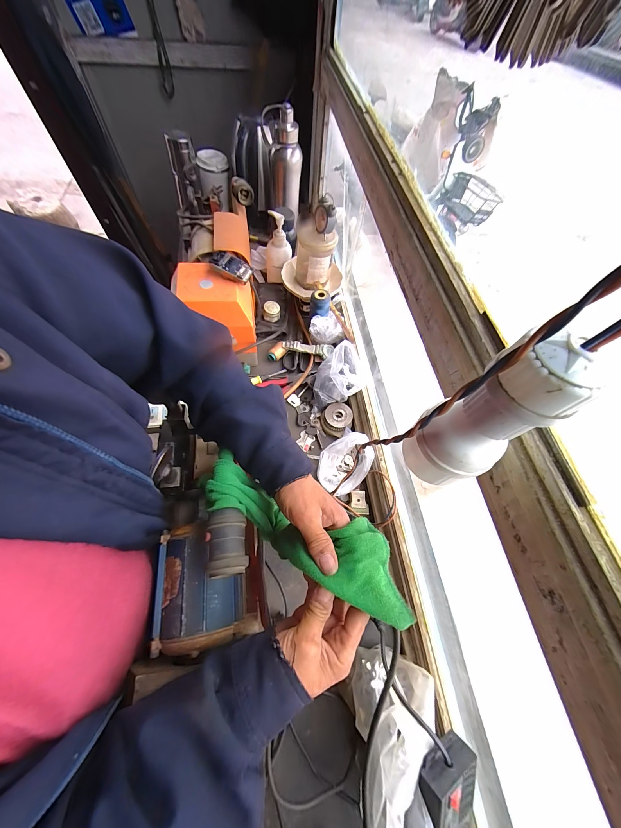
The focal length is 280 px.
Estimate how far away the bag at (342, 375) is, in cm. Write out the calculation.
Edges: (343, 340), (343, 402)
Physical size: about 12.3 cm
Size in pixels = 402 - 340 = 62 px
Distance = focal length * physical size / size in pixels = 280 * 12.3 / 62 = 55.5 cm
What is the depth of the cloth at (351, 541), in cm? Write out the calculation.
Edges: (207, 479), (415, 620)
Physical size: about 29.4 cm
Size in pixels = sqrt((415 - 207)^2 + (620 - 479)^2) = 251 px
Distance = focal length * physical size / size in pixels = 280 * 29.4 / 251 = 32.8 cm
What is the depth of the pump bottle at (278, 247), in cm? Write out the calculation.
Edges: (281, 213), (276, 283)
Physical size: about 17.0 cm
Size in pixels = sqrt((281 - 276)^2 + (283 - 213)^2) = 70 px
Distance = focal length * physical size / size in pixels = 280 * 17.0 / 70 = 68.0 cm
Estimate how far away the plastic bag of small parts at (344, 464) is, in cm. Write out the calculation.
Edges: (320, 484), (372, 447)
Physical size: about 12.0 cm
Size in pixels = sqrt((372 - 320)^2 + (484 - 447)^2) = 64 px
Distance = focal length * physical size / size in pixels = 280 * 12.0 / 64 = 52.5 cm
